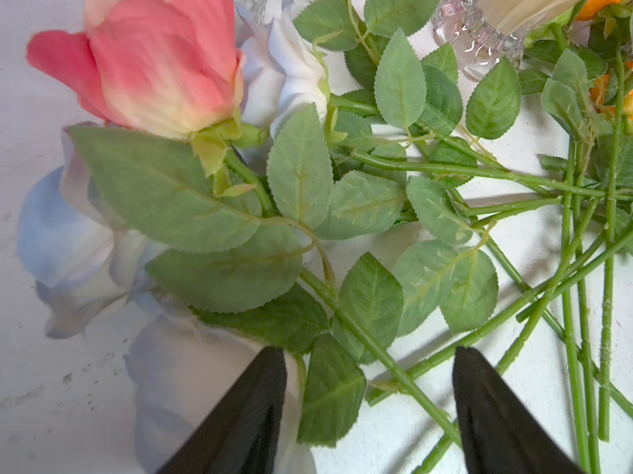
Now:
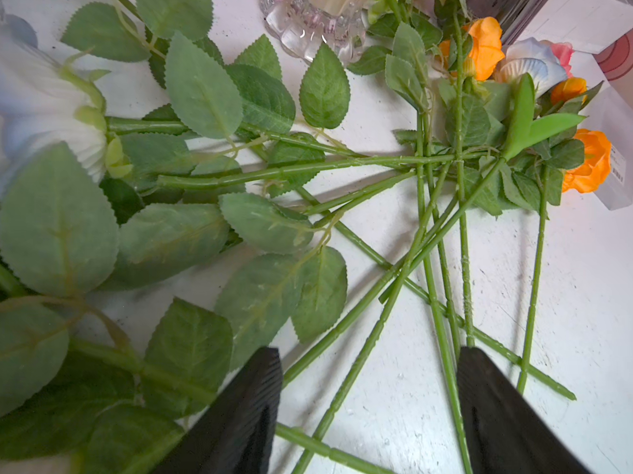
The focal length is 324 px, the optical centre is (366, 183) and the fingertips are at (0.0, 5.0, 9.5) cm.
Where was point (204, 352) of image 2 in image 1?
[379, 312]
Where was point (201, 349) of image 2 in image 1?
[377, 308]
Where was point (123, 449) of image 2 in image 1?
[332, 371]
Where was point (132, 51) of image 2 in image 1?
[340, 41]
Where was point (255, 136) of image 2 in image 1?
[424, 132]
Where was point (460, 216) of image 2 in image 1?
[607, 259]
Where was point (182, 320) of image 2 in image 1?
[364, 277]
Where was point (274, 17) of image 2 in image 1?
[443, 30]
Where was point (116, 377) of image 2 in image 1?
[315, 309]
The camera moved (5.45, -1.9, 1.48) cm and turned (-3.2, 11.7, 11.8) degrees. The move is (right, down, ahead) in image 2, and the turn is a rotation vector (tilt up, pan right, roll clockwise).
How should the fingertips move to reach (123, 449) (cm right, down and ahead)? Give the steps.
Same point in image 1: (332, 371)
Lens distortion: small
With the camera's turn undone = (332, 371) rotated by (3.2, -11.7, -11.8) degrees = (304, 363)
Parallax in x = 304 − 123 = 181 px
Pixels from centre = 304 − 366 = -62 px
Depth = (focal length × move right − pixels from centre × move ahead) / parallax = (324 × 5.45 − (-62) × 1.48) / 181 = (1765.8 − (-91.76)) / 181 = 1857.56 / 181 = 10.3 cm
Right of the camera ≈ -7.8 cm
Down from the camera ≈ 8.0 cm
From the fingertips = (right, down, depth) − fingertips = (-7.8, 8.0, 10.3) − (0.0, 5.0, 9.5) = (-7.8, 3.0, 0.8) cm
Is that point where the fingertips would close? no
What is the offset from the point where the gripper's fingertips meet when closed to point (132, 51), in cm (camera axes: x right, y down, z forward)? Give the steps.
Same point in image 1: (340, 41)
Lens distortion: small
With the camera's turn undone = (340, 41) rotated by (3.2, -11.7, -11.8) degrees = (237, 27)
Parallax in x = 237 − 132 = 105 px
Pixels from centre = 237 − 366 = -129 px
Depth = (focal length × move right − pixels from centre × move ahead) / parallax = (324 × 5.45 − (-129) × 1.48) / 105 = (1765.8 − (-190.92)) / 105 = 1956.72 / 105 = 18.6 cm
Right of the camera ≈ -13.4 cm
Down from the camera ≈ -7.2 cm
From the fingertips = (right, down, depth) − fingertips = (-13.4, -7.2, 18.6) − (0.0, 5.0, 9.5) = (-13.4, -12.2, 9.1) cm
Is that point where the fingertips would close? no
